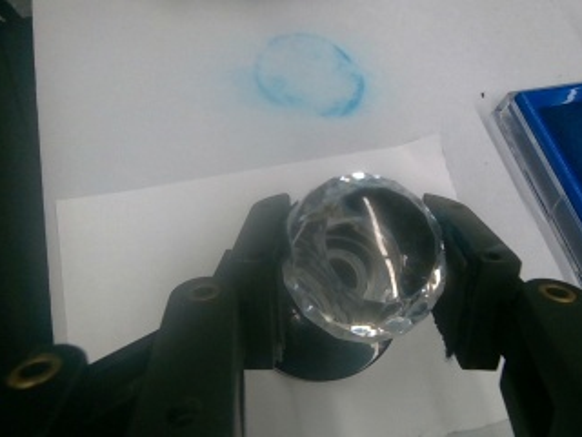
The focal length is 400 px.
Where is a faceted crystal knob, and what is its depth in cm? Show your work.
Position in the image: (364, 268)
Edges: (365, 175), (365, 341)
Size in pixels = 341 − 175 = 166 px
Physical size ≈ 3.7 cm
Distance from the camera = focal length × physical size ÷ size in pixels = 400 × 3.7 ÷ 166 = 8.9 cm
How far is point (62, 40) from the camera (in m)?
0.157
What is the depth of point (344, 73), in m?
0.177
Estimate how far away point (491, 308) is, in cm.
7.7
